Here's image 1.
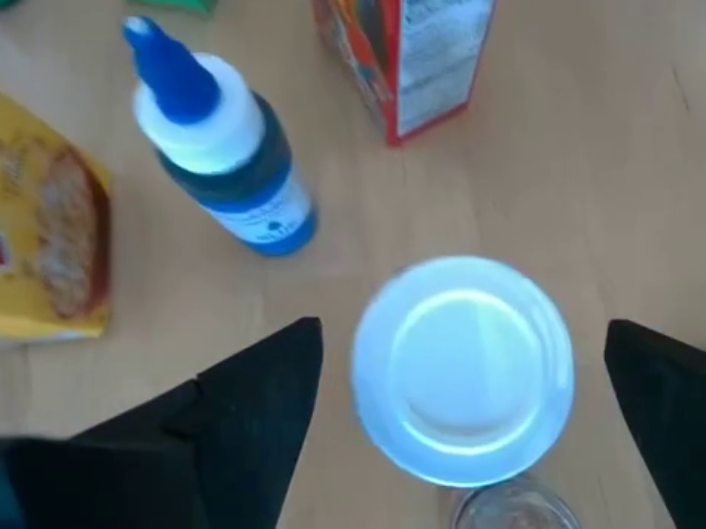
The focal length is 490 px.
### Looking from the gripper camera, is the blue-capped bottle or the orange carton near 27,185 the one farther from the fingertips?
the orange carton

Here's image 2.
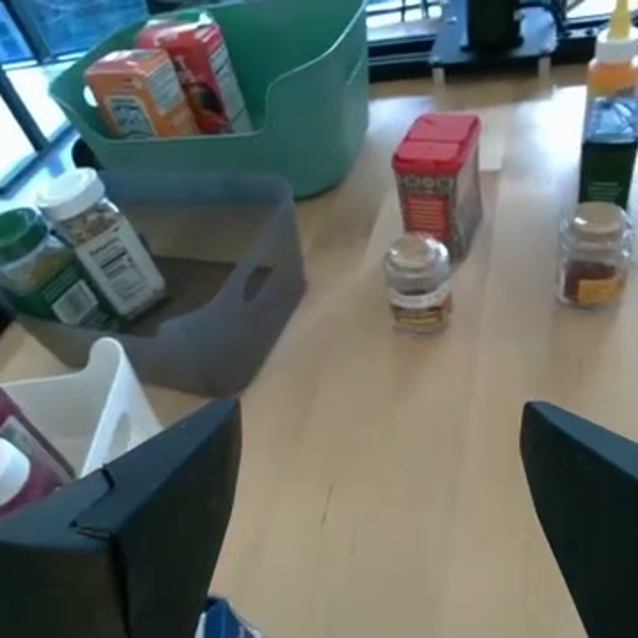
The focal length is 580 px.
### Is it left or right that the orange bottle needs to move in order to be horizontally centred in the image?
left

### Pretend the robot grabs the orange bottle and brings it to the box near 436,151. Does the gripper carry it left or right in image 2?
left

